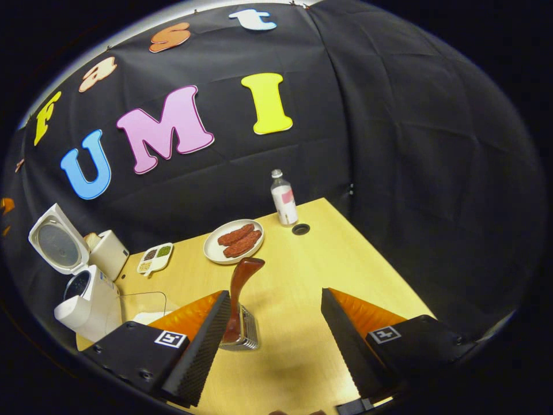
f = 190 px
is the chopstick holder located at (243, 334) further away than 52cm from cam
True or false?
False
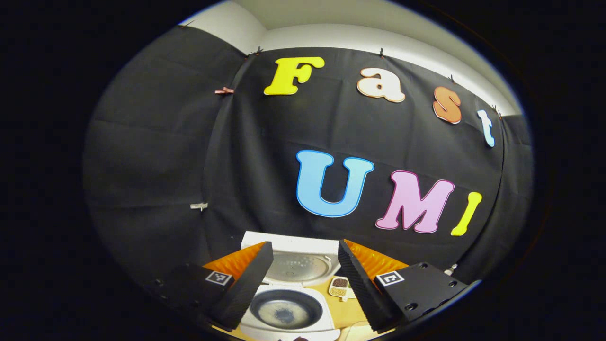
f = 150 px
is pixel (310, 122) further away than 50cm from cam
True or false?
True
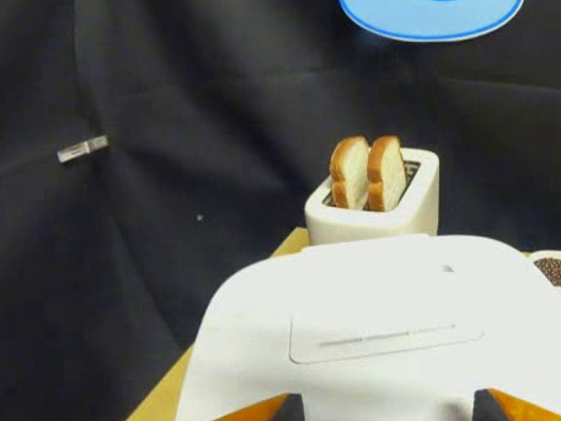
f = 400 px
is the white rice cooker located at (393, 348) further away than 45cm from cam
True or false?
False
